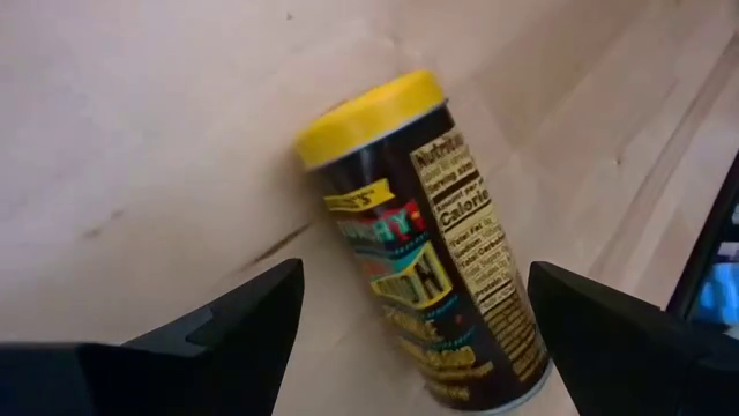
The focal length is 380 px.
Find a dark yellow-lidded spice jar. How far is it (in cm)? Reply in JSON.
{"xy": [433, 242], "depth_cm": 11.1}
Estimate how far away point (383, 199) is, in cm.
10.4
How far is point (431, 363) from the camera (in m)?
0.123
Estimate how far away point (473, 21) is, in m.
0.185
